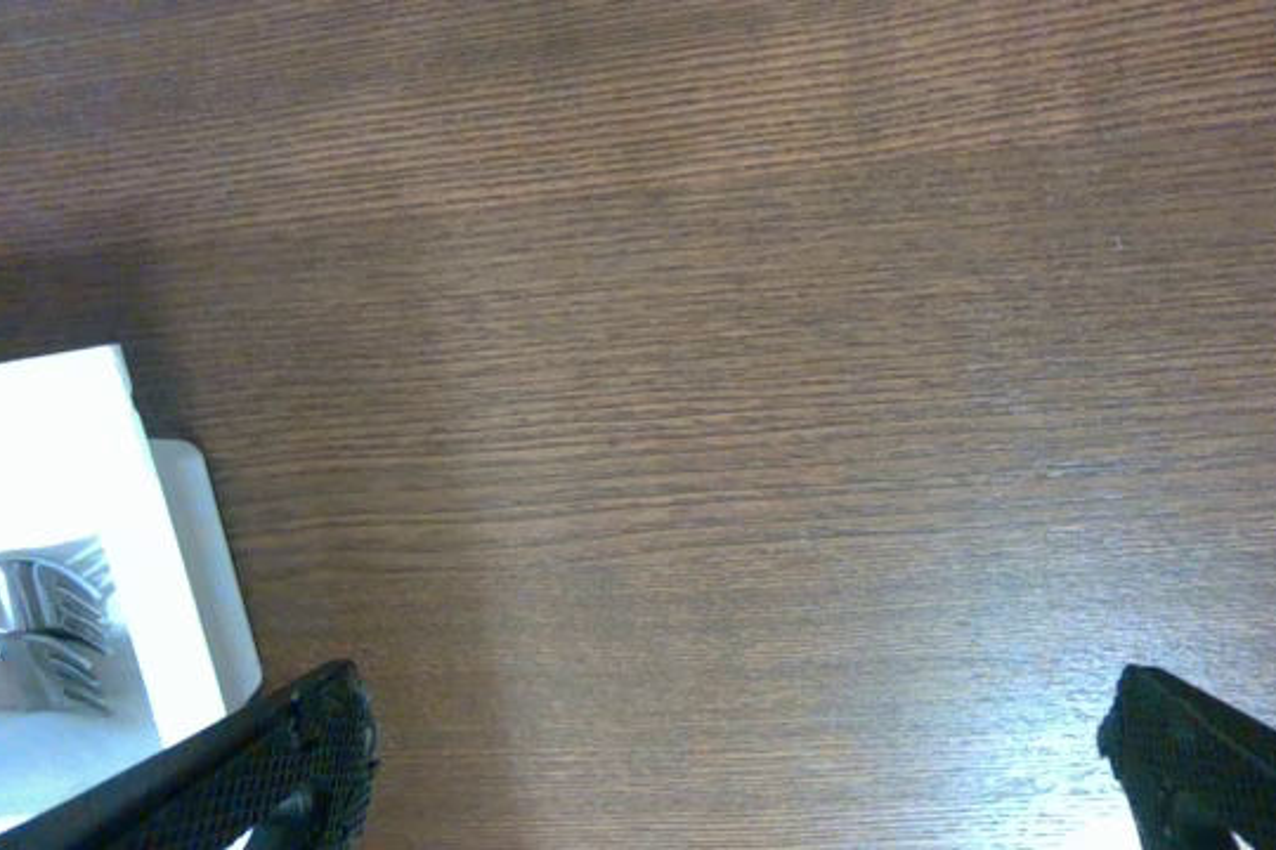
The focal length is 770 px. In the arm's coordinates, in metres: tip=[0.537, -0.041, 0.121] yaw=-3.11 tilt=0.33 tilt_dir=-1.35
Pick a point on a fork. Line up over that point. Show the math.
Fork: pixel (43, 598)
Where the gripper would land: (767, 497)
Offset right in the picture ~ -0.218 m
Offset up in the picture ~ -0.034 m
Picture right, in the arm's axes = (cos(yaw), sin(yaw)) = (cos(-3.11), sin(-3.11)) = (-1.000, -0.032)
Picture up, in the arm's axes = (-sin(yaw), cos(yaw)) = (0.032, -1.000)
Move = offset right * picture right + offset up * picture up = -0.218 * (-1.000, -0.032) + (-0.034) * (0.032, -1.000) = (0.217, 0.041) m
Target = tip + move = (0.537, -0.041) + (0.217, 0.041) = (0.754, 0.000) m
Length of the move = sqrt(0.217**2 + 0.041**2) = 0.221 m
Already lined up (within 0.02 m)? 0.221 >= 0.02, so no
